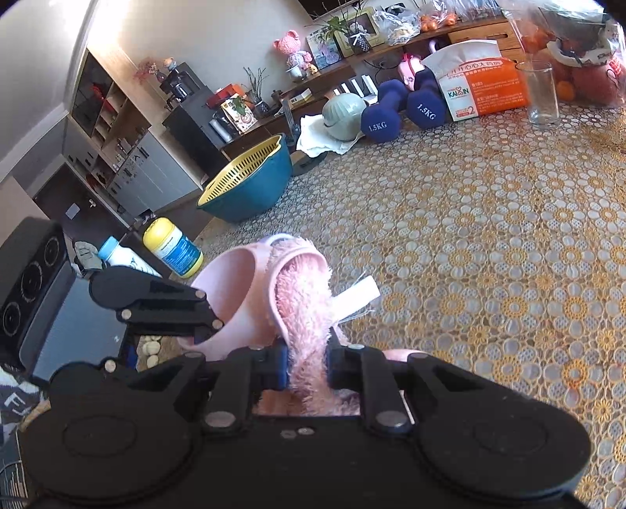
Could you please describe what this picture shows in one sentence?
A black gripper is positioned at a pink fluffy item on a table with a floral-patterned cover, with various household objects around it and shelves and cabinets in the background.
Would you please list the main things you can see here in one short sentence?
I can see a black gripper, pink cups, a fluffy cloth, a yellow-capped bottle, a blue basin with a yellow basket, purple dumbbells and a clear glass.
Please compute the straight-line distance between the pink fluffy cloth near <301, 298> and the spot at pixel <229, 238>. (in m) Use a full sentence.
The estimated distance from the spot at pixel <229, 238> to the pink fluffy cloth near <301, 298> is 0.41 m.
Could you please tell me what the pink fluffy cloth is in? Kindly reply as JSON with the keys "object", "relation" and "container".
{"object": "pink fluffy cloth", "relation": "in", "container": "pink cup"}
